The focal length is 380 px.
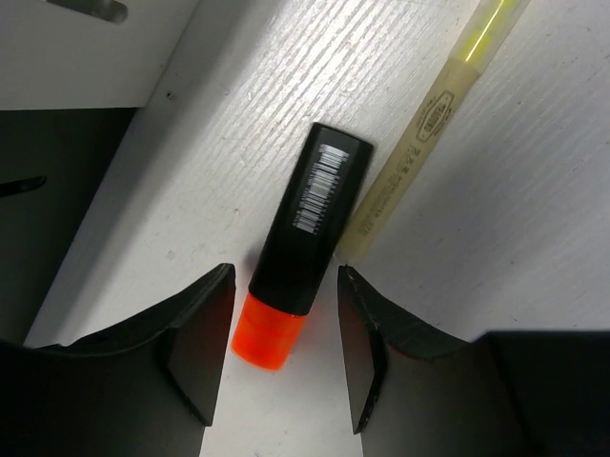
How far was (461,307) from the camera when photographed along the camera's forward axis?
151 millimetres

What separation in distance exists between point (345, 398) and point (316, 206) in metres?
0.099

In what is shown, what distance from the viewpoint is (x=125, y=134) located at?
158mm

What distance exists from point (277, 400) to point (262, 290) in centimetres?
7.1

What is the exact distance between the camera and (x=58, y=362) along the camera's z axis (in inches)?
1.72

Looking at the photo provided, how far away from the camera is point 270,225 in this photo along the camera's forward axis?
0.157 metres

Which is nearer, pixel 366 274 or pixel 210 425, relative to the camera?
pixel 210 425

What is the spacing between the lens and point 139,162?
0.528 ft

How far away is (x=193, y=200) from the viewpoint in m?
0.161

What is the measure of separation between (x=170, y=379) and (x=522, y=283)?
0.131 m

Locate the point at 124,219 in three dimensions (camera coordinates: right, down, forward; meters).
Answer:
(-0.080, -0.006, 0.172)

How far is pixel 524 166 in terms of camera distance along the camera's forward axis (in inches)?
5.10

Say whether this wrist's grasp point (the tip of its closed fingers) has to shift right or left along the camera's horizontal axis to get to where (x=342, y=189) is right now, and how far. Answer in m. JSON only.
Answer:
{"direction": "right", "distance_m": 0.021}

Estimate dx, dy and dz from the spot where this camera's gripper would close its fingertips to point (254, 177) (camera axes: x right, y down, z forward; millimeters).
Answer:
(-12, -39, 3)

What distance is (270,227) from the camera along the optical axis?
158mm

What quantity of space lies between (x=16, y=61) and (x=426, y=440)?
0.386ft

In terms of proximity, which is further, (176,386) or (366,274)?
(366,274)

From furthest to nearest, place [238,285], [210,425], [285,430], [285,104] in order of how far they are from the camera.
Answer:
1. [285,430]
2. [238,285]
3. [285,104]
4. [210,425]

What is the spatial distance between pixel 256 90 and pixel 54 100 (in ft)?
0.218

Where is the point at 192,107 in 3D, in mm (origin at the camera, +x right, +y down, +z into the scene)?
(-42, -50, 148)

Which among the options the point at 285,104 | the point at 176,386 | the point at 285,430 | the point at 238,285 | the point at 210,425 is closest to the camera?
the point at 176,386

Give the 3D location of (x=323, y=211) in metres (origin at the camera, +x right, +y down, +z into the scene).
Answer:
(0.009, -0.007, 0.138)

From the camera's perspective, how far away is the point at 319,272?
14.7cm

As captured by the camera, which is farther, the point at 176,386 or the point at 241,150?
the point at 241,150

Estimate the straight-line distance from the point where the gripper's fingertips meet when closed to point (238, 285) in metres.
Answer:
0.031

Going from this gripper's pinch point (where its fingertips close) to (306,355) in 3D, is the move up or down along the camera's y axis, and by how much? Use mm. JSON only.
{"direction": "down", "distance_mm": 41}

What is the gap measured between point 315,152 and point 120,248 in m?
0.107
